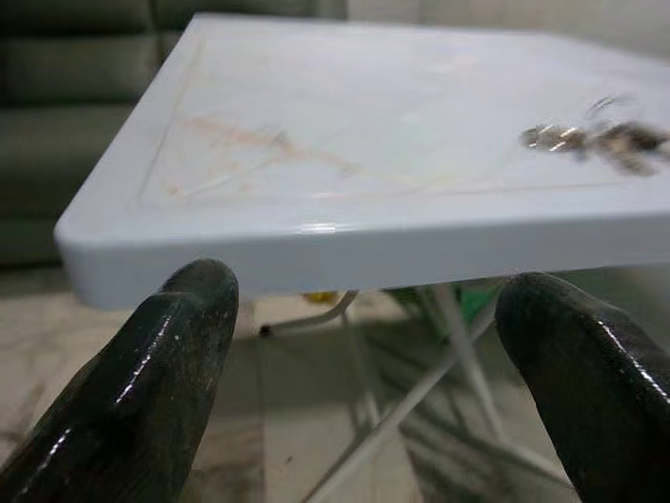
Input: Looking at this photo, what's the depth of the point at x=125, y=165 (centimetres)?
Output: 24.9 centimetres
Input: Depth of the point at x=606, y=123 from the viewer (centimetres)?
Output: 36.6 centimetres
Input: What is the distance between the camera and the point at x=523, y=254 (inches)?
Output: 9.5 inches
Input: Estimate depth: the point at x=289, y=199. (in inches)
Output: 8.8 inches
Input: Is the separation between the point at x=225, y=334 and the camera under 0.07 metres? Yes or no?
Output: no
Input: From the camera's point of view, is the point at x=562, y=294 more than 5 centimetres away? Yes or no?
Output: yes
